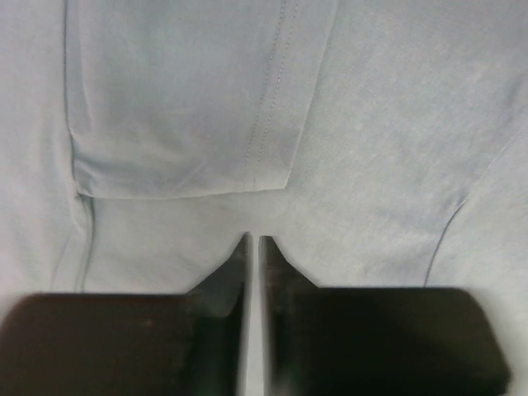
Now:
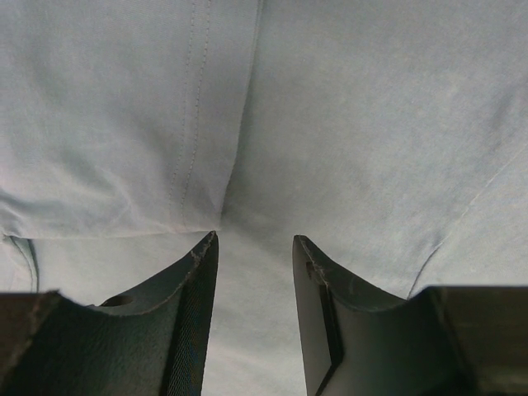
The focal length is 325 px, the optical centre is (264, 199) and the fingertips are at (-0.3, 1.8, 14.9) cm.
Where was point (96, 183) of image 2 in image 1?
[173, 145]
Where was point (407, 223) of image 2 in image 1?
[438, 184]
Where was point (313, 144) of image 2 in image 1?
[368, 116]
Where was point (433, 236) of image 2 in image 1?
[458, 195]
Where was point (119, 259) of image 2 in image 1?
[179, 220]
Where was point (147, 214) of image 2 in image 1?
[221, 172]
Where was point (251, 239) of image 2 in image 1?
[306, 199]
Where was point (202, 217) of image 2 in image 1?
[273, 174]
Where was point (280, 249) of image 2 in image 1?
[330, 208]
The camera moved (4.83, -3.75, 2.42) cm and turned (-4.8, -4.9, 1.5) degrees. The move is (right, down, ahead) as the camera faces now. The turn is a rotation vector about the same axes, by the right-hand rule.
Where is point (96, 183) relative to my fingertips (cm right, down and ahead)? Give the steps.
Match in image 1: (173, 145)
Lens distortion: small
Without the rotation = (173, 145) rotated by (4.8, 4.9, -1.5) degrees = (199, 120)
Disparity in x = 199 - 96 = 103 px
Pixels from centre = 199 - 264 = -65 px
Depth = (focal length * move right - pixels from centre * move ahead) / disparity = (325 * 4.83 - (-65) * 2.42) / 103 = (1569.75 - (-157.3)) / 103 = 1727.05 / 103 = 16.8 cm
Right of the camera = (x - centre x) * depth / focal length = (96 - 264) * 16.8 / 325 = -8.7 cm
Down from the camera = (y - centre y) * depth / focal length = (183 - 199) * 16.8 / 325 = -0.8 cm
From the fingertips = (right, down, depth) - fingertips = (-8.7, -0.8, 16.8) - (-0.3, 1.8, 14.9) = (-8.4, -2.6, 1.9) cm
Between the fingers? no
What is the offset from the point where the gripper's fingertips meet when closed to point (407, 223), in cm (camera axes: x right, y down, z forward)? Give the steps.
Match in image 1: (438, 184)
Lens distortion: small
Without the rotation = (438, 184) rotated by (4.8, 4.9, -1.5) degrees = (476, 150)
Disparity in y = 150 - 223 = -73 px
Pixels from centre = 150 - 199 = -49 px
Depth = (focal length * move down - pixels from centre * move ahead) / disparity = (325 * (-3.75) - (-49) * 2.42) / (-73) = (-1218.75 - (-118.58)) / (-73) = -1100.17 / (-73) = 15.1 cm
Right of the camera = (x - centre x) * depth / focal length = (407 - 264) * 15.1 / 325 = 6.6 cm
Down from the camera = (y - centre y) * depth / focal length = (223 - 199) * 15.1 / 325 = 1.1 cm
From the fingertips = (right, down, depth) - fingertips = (6.6, 1.1, 15.1) - (-0.3, 1.8, 14.9) = (6.9, -0.7, 0.2) cm
Between the fingers? no
